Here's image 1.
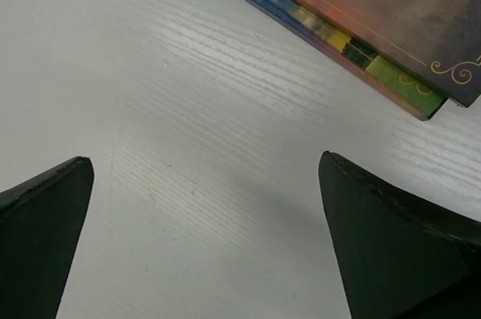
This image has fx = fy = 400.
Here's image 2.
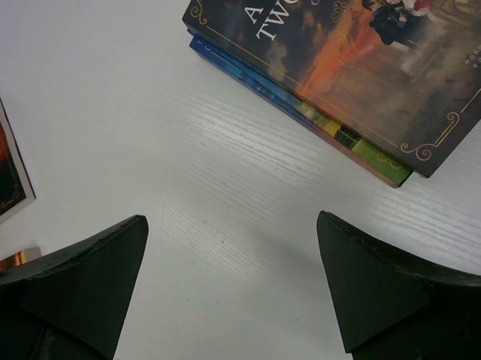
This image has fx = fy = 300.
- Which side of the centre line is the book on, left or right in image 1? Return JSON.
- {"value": "right"}
